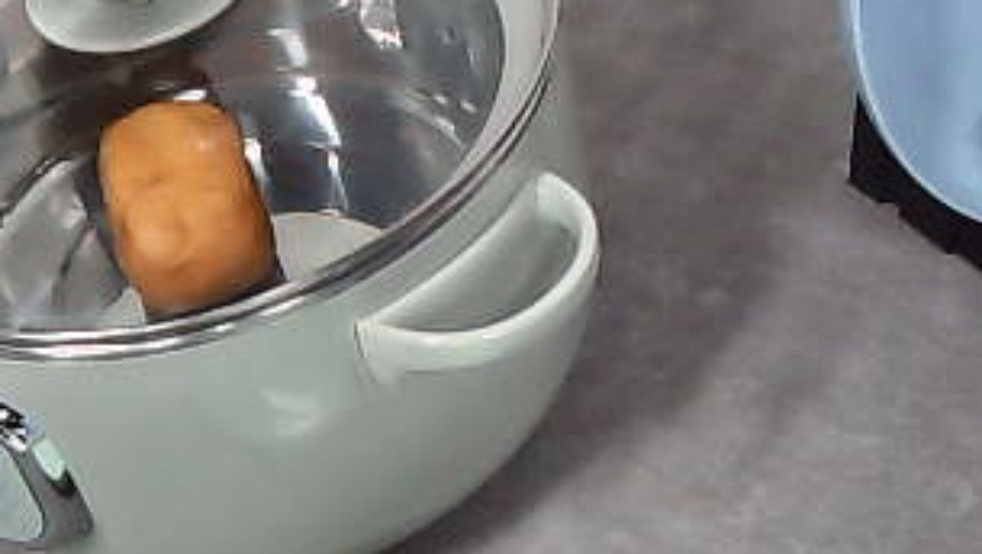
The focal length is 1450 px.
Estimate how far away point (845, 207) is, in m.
0.53
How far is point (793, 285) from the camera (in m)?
0.51
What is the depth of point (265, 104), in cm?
53.8
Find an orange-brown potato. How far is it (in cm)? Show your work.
Position in the image: (191, 220)
Edge pixels: (111, 222), (255, 186)
Size in the image = √((255 − 111)² + (222 − 186)²) = 148 px
True size ≈ 4.8 cm
Distance = focal length × true size ÷ size in the image = 1450 × 4.8 ÷ 148 = 47.0 cm
